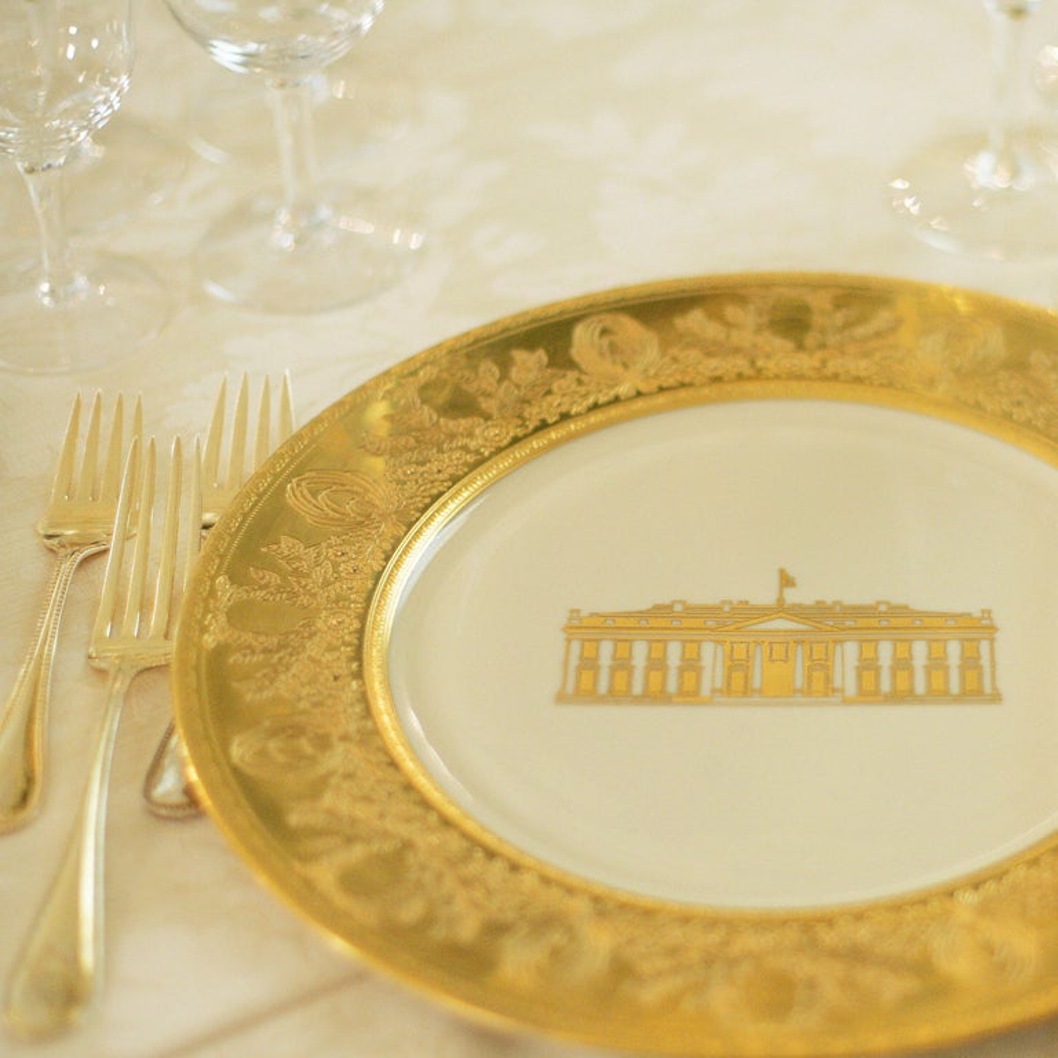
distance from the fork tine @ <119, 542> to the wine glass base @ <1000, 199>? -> Around 31.2cm, point to point.
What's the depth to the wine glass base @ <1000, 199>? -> It's roughly 79.6cm from the lens.
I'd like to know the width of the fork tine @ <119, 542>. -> About 0.4cm, judging by the image.
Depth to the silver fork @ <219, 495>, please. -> The depth is 66.2cm.
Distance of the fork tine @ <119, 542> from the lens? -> Around 64.1cm.
